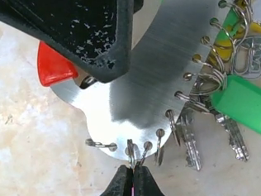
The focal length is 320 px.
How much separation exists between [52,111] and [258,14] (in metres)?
0.13

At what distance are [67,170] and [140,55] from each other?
0.08 meters

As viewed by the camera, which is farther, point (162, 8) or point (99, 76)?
point (162, 8)

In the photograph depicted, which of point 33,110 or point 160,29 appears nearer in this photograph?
point 160,29

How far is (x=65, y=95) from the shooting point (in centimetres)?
16.7

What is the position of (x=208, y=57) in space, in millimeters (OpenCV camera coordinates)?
(40, -21, 168)

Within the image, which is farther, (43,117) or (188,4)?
(43,117)

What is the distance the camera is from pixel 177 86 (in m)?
0.15

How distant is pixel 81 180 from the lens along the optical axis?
18.5 cm

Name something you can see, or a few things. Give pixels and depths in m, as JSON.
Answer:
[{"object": "table", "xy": [243, 190], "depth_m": 0.181}]

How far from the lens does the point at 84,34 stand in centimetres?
9.6

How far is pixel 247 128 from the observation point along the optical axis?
18.2cm

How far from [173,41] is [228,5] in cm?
3.2

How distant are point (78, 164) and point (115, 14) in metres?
0.12

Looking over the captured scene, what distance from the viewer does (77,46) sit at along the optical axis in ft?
0.33

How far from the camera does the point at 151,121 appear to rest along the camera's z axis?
6.04 inches

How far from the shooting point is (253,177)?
18.1cm

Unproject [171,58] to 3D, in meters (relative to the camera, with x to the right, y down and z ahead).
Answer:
(0.020, -0.019, 0.157)
